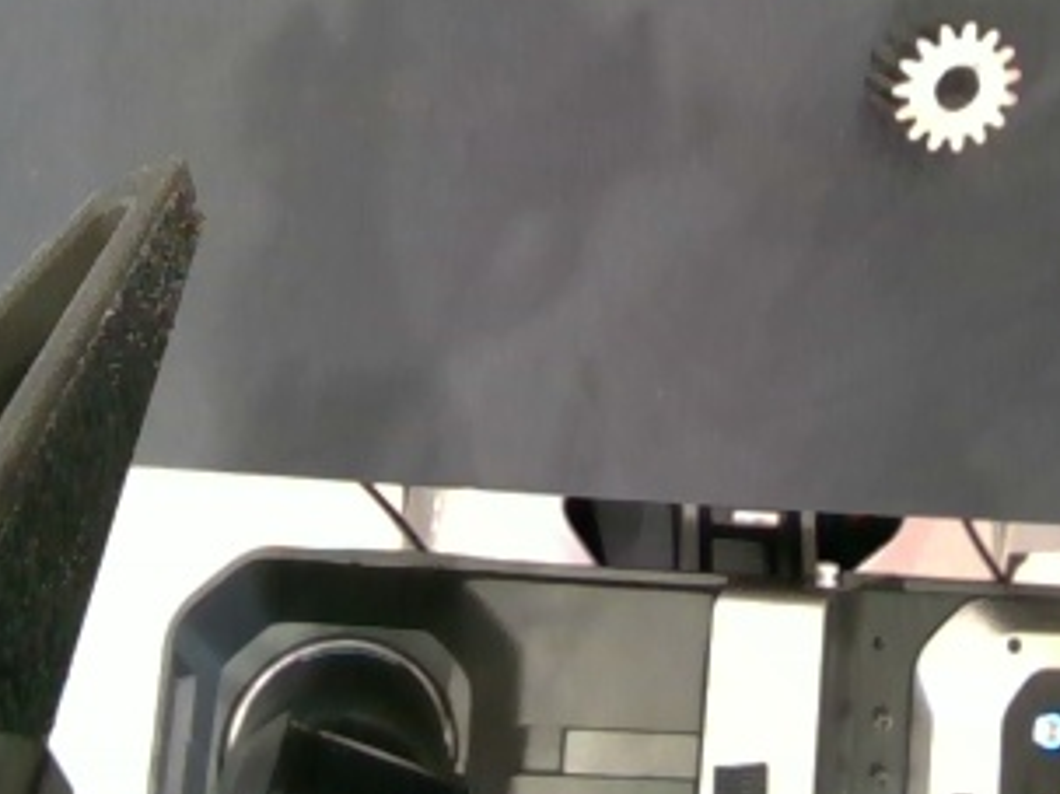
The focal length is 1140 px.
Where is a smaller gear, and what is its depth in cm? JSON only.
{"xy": [946, 75], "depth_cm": 37.3}
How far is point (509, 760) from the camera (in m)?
0.481
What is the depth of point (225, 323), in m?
0.395
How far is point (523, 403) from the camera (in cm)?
41.6
